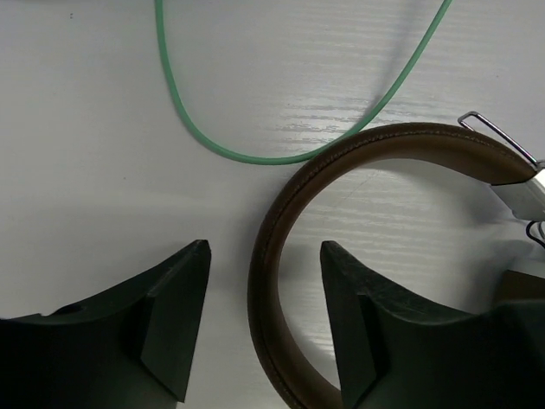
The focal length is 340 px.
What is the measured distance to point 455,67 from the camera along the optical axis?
169 mm

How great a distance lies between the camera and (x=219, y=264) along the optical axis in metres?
0.170

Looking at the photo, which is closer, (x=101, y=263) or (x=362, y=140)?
(x=362, y=140)

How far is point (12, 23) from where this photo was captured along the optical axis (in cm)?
16.1

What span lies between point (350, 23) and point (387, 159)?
70mm

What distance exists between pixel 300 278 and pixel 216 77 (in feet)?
0.355

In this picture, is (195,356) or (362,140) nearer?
(362,140)

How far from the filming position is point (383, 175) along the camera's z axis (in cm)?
17.1

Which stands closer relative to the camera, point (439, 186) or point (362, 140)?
point (362, 140)

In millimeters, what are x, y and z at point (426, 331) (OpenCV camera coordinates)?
(21, 17, 45)

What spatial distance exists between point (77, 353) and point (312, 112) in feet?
0.468

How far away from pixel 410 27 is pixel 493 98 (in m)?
0.056

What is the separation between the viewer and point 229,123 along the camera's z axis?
0.167 m

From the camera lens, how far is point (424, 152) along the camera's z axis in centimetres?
14.6

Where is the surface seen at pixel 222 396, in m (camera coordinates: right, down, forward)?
(-0.026, 0.100, 0.173)

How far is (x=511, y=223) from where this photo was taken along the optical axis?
17.4cm

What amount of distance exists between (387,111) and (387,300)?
0.384 ft

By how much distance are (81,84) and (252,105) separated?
8.3 centimetres

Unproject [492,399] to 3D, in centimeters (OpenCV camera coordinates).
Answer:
(2.5, 2.2, 3.7)

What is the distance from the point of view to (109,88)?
0.539 feet

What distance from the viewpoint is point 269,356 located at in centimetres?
14.4
